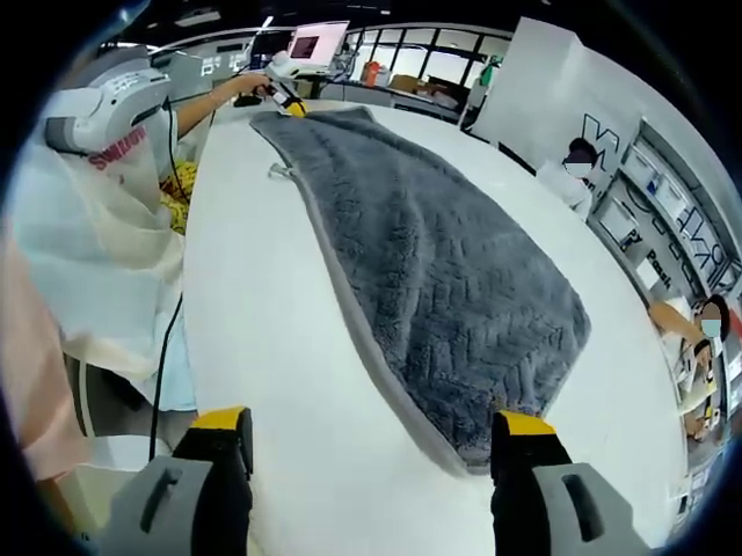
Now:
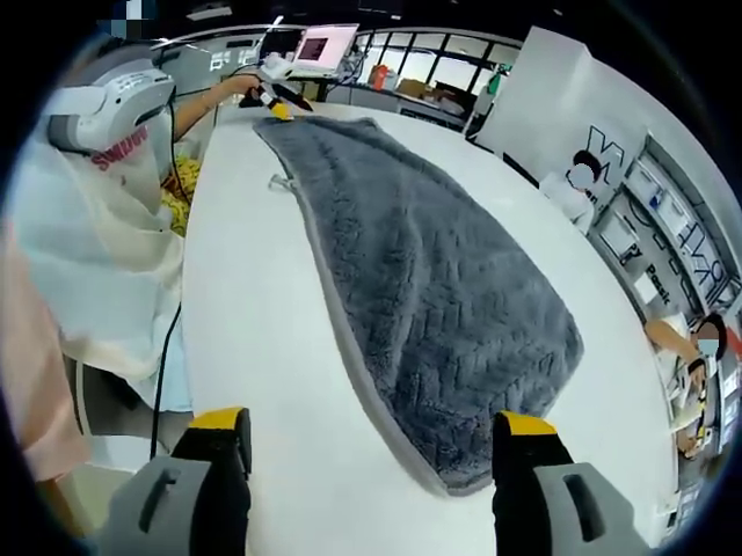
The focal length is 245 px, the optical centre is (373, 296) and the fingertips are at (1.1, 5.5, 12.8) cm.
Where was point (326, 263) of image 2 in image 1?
[329, 242]
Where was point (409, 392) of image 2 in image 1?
[421, 365]
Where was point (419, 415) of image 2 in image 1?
[432, 388]
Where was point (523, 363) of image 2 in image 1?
[533, 337]
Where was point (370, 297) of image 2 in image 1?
[375, 272]
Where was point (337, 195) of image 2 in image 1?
[338, 180]
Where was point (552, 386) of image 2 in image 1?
[564, 361]
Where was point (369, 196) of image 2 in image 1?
[368, 181]
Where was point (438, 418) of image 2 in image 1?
[453, 392]
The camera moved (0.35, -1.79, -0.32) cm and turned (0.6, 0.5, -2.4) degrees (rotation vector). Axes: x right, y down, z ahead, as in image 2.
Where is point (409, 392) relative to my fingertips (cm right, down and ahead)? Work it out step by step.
Same point in image 1: (421, 365)
Lens distortion: too large to triangulate
Estimated depth: about 15.8 cm
Right of the camera: about 2.5 cm
Down from the camera: about 6.6 cm
Offset = (right, down, depth) - fingertips = (2.5, 6.6, 15.8) - (1.1, 5.5, 12.8) = (1.4, 1.1, 3.0) cm
Is that point where the fingertips would close? no
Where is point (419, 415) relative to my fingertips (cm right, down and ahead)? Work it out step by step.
Same point in image 1: (432, 388)
Lens distortion: too large to triangulate
Estimated depth: about 14.9 cm
Right of the camera: about 3.1 cm
Down from the camera: about 8.0 cm
Offset = (right, down, depth) - fingertips = (3.1, 8.0, 14.9) - (1.1, 5.5, 12.8) = (2.0, 2.5, 2.1) cm
Is that point where the fingertips would close? no
